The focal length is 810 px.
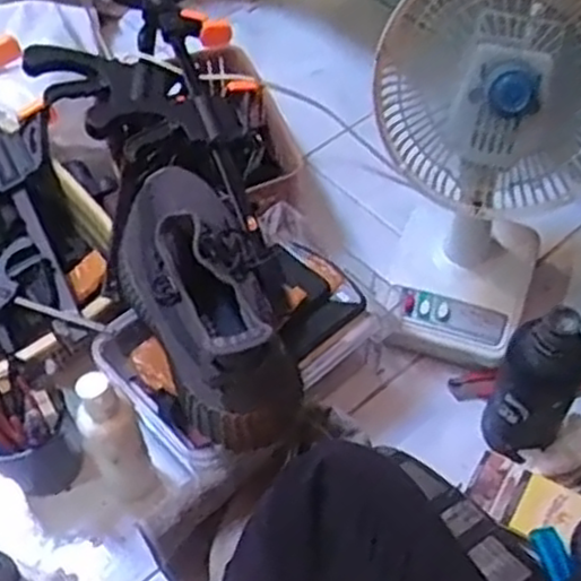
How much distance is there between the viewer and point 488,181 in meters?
0.716

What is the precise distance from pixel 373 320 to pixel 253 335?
0.532 ft

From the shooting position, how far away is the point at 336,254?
81.3 cm

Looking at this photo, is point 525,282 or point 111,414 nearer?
point 111,414

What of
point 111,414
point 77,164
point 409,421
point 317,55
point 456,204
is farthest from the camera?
point 317,55

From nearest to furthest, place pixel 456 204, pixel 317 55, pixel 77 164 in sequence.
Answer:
pixel 456 204
pixel 77 164
pixel 317 55

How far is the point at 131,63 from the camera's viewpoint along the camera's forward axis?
0.957m

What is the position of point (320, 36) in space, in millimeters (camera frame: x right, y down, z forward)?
(38, -326, 1062)

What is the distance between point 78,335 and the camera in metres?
0.743

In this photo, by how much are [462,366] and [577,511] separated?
0.173 meters

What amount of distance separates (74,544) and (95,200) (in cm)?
34.7

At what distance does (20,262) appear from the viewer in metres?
0.788

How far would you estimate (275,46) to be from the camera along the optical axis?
1.121 meters

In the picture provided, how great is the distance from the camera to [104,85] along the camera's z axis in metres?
0.895

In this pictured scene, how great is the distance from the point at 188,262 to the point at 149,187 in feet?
0.427

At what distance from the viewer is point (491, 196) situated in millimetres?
724

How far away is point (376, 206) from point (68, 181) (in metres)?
0.340

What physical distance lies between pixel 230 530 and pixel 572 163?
18.14 inches

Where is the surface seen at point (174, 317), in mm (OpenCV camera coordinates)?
(-99, 23, 695)

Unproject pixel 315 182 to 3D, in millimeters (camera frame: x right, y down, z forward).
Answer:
(29, -124, 944)

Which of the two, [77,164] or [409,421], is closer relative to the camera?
[409,421]

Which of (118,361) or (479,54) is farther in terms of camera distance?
(118,361)

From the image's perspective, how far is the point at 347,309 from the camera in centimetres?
75.7
